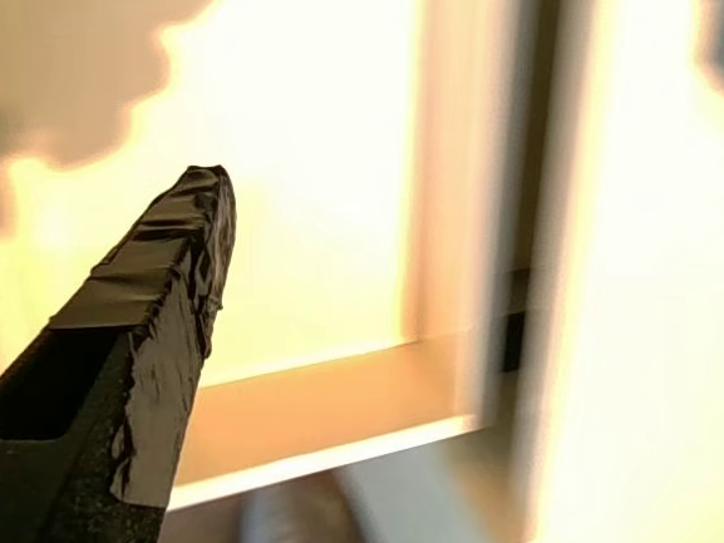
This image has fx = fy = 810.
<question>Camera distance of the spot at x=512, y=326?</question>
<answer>12.4 inches.</answer>
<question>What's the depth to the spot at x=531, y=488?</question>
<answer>14.1 inches.</answer>
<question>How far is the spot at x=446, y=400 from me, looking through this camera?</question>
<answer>13.2 inches.</answer>
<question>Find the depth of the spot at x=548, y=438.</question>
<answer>13.6 inches.</answer>
